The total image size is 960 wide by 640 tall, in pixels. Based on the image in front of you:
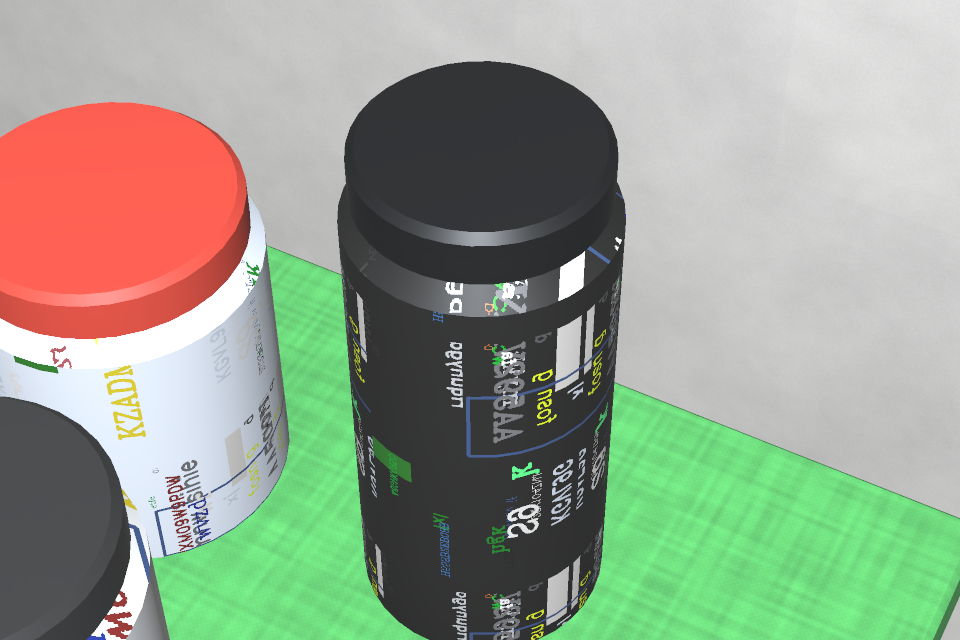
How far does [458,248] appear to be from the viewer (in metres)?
0.38

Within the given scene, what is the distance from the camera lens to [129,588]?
374mm

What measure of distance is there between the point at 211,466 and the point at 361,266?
107 millimetres

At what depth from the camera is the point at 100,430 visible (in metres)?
0.46

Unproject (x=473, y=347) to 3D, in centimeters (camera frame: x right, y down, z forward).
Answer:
(-0.1, 0.6, 39.9)

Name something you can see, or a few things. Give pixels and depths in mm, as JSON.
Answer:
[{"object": "jar", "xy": [482, 345], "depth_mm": 399}]

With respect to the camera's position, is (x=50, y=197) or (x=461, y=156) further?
(x=50, y=197)

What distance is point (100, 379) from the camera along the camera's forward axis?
45.0 centimetres

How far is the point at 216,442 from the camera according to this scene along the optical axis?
1.580 feet

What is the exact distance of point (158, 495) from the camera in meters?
0.48

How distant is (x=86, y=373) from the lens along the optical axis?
1.470 ft

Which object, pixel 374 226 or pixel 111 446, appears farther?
pixel 111 446

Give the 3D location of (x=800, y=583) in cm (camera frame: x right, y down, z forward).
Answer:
(8.5, 7.0, 50.3)

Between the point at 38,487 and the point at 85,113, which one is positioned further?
the point at 85,113

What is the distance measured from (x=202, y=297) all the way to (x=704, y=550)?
0.509 feet

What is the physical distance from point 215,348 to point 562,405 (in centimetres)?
9.2

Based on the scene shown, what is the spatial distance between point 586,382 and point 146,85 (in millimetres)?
509

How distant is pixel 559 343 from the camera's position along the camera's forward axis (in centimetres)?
40.5
